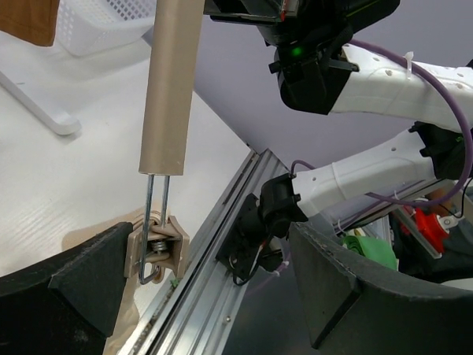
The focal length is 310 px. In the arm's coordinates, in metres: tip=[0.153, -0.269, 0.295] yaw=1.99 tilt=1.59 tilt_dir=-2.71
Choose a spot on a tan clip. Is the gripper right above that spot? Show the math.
Tan clip: at (169, 240)
Where the gripper would land: (56, 347)
Offset right in the picture ≈ -0.011 m, after correcting for the viewing angle (in raw pixels, the point is right of the landing spot)
Offset up in the picture ≈ -0.002 m
Picture right, in the arm's axes = (cos(yaw), sin(yaw)) = (cos(1.99), sin(1.99)) = (-0.407, 0.913)
Picture up, in the arm's axes = (-sin(yaw), cos(yaw)) = (-0.913, -0.407)
Move = offset right * picture right + offset up * picture up = -0.011 * (-0.407, 0.913) + (-0.002) * (-0.913, -0.407) = (0.006, -0.009) m
Goal = tip + move = (0.153, -0.269) + (0.006, -0.009) = (0.159, -0.278) m
Length of the move = sqrt(0.006^2 + (-0.009)^2) = 0.011 m
Lined up (within 0.02 m)? 0.011 < 0.02, so yes
